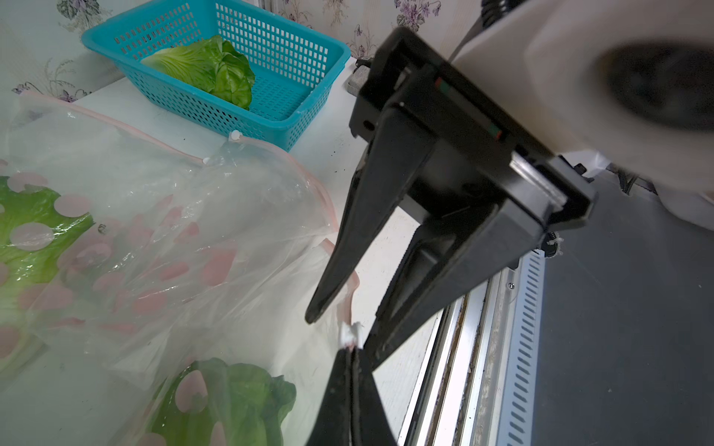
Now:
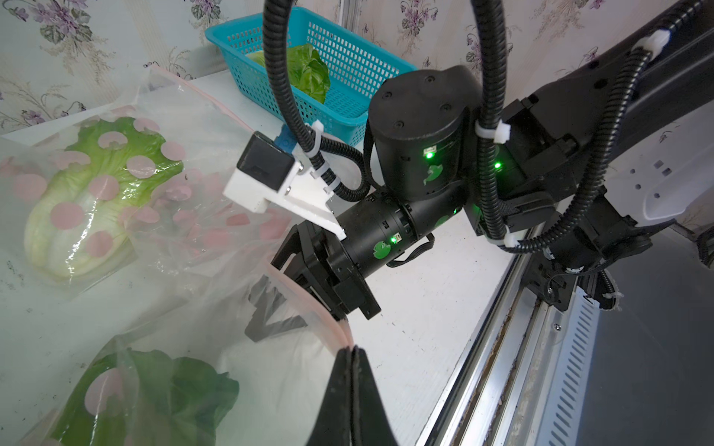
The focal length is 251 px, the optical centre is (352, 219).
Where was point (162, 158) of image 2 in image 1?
[60, 217]
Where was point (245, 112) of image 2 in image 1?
[162, 125]
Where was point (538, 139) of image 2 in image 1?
moved
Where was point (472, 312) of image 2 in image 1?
hidden
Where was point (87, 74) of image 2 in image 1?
out of view
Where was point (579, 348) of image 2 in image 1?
[531, 299]
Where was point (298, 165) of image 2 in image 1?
moved
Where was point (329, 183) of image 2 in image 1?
moved
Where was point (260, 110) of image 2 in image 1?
[180, 120]
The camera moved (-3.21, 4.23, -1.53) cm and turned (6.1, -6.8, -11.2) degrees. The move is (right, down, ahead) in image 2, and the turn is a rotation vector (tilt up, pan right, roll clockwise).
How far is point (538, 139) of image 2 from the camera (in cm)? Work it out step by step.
Same point in image 1: it moved, so can't triangulate
Depth by eye ≈ 14.4 cm
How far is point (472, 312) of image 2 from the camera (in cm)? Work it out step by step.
Same point in image 1: hidden, so can't triangulate
Depth by eye ≈ 36.6 cm
